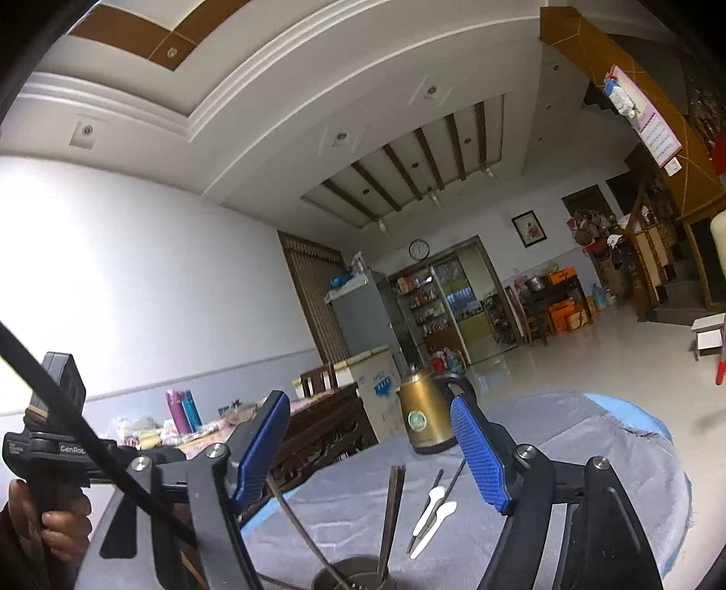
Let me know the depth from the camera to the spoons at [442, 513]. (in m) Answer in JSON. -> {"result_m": 0.36}
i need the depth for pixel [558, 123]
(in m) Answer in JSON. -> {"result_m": 2.73}
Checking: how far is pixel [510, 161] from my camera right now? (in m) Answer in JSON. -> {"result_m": 3.44}
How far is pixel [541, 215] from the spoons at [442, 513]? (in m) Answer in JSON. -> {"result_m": 5.02}
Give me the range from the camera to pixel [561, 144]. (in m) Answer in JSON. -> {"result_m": 3.35}
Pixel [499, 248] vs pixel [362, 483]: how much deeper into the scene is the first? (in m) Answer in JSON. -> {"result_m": 3.66}
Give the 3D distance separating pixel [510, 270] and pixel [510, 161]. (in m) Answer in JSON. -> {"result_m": 1.83}
